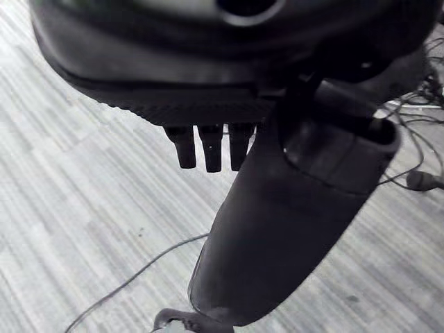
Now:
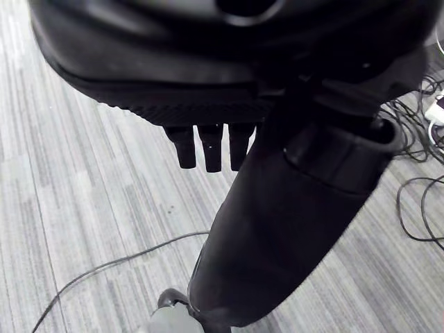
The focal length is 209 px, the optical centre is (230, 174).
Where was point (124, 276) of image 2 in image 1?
[113, 315]
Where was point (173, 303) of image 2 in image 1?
[167, 323]
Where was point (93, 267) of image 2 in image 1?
[77, 316]
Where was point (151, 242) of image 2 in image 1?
[130, 271]
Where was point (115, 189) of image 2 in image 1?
[76, 230]
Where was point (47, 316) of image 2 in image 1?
out of view
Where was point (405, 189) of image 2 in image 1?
hidden
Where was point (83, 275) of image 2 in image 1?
[70, 327]
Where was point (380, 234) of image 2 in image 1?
hidden
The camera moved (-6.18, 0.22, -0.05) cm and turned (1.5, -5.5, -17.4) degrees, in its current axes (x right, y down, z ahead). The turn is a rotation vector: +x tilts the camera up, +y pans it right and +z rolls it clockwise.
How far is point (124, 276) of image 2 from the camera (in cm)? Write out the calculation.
In image 1: (113, 315)
Lens distortion: small
Corrected for the turn = (113, 315) rotated by (-1.5, 5.5, 17.4) degrees = (101, 278)
Parallax in x = 101 - 124 = -23 px
Pixels from centre = 101 - 230 = -129 px
Depth = (focal length * move right - pixels from centre * move ahead) / parallax = (209 * (-6.18) - (-129) * (-0.05)) / (-23) = (-1291.62 - 6.45) / (-23) = -1298.07 / (-23) = 56.4 cm
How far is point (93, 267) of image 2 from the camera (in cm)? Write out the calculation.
In image 1: (77, 316)
Lens distortion: small
Corrected for the turn = (77, 316) rotated by (-1.5, 5.5, 17.4) degrees = (70, 267)
Parallax in x = 70 - 93 = -23 px
Pixels from centre = 70 - 230 = -160 px
Depth = (focal length * move right - pixels from centre * move ahead) / parallax = (209 * (-6.18) - (-160) * (-0.05)) / (-23) = (-1291.62 - 8) / (-23) = -1299.62 / (-23) = 56.5 cm
